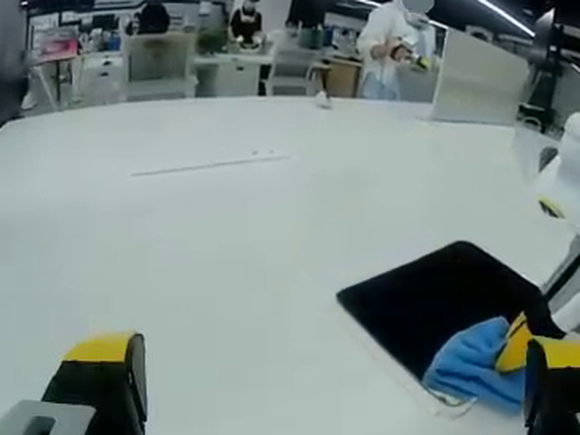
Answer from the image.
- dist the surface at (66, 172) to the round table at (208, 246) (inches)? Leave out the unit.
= 17.1
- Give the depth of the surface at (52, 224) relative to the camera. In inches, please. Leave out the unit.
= 17.1
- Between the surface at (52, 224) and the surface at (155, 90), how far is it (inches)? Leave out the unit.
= 49.7
